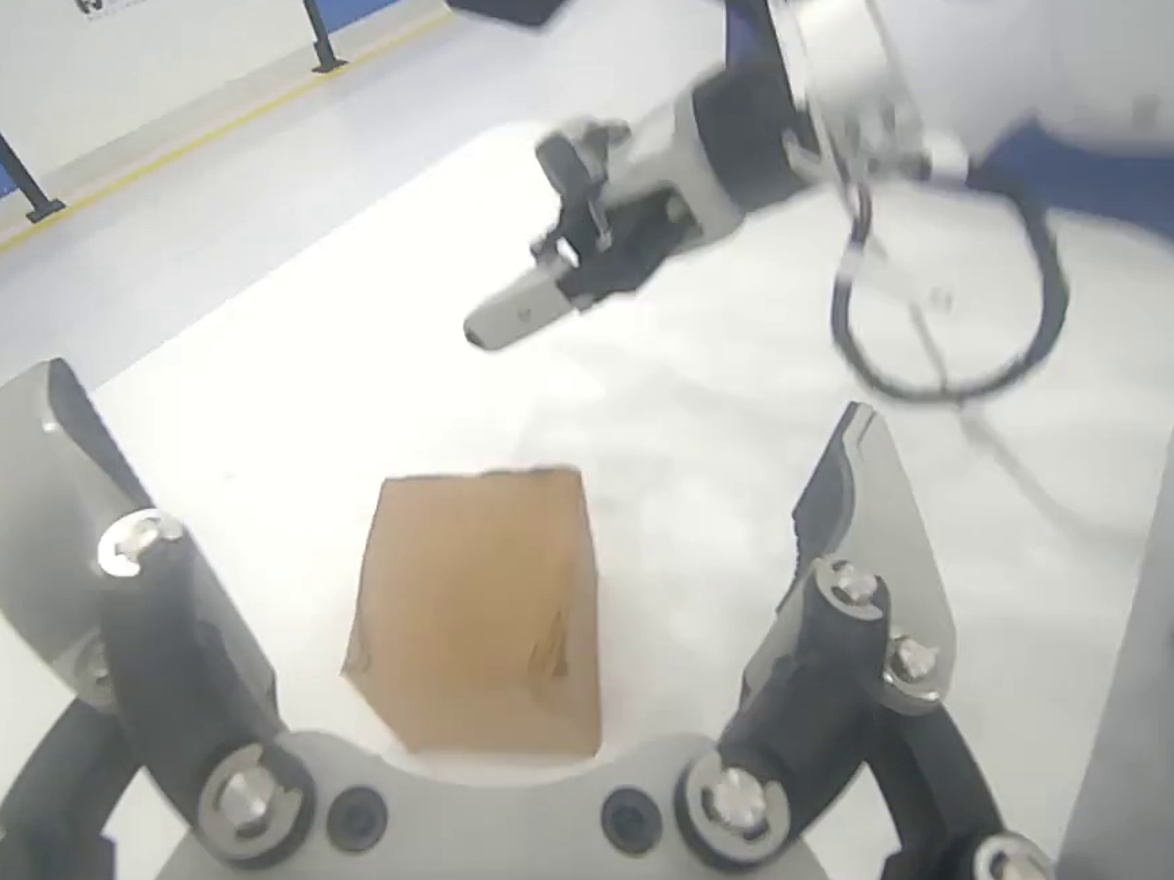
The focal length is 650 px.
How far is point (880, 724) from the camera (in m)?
0.077
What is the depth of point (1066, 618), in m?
0.248
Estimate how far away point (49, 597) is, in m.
0.081
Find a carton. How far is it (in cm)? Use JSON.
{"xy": [474, 605], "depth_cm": 21.4}
